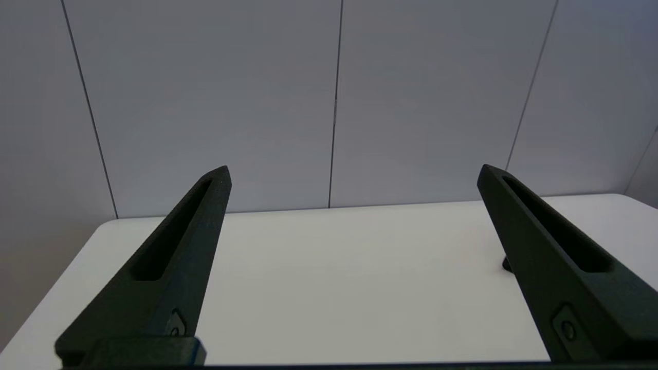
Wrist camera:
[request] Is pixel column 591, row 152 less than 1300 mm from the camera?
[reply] yes
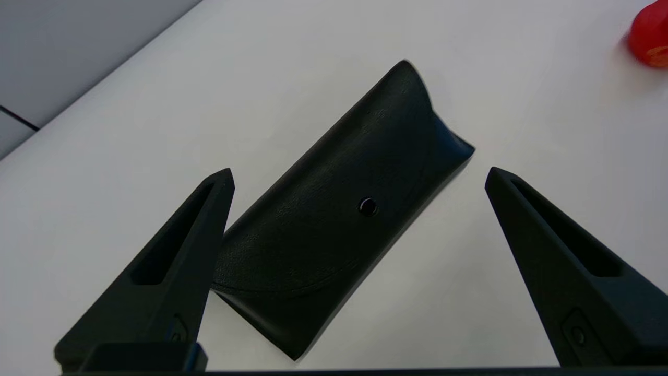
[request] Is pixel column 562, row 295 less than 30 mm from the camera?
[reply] no
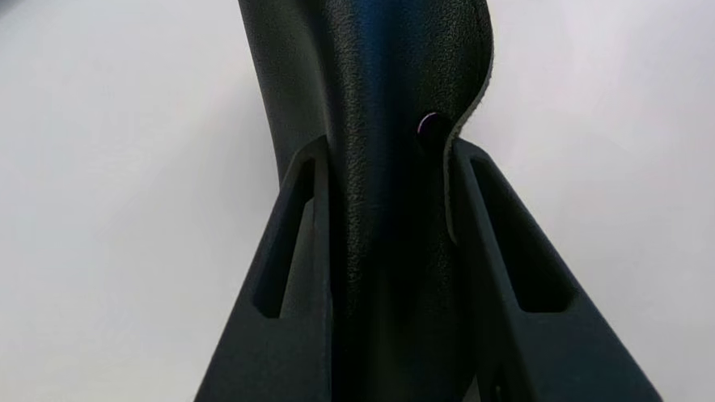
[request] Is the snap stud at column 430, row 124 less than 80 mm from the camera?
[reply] no
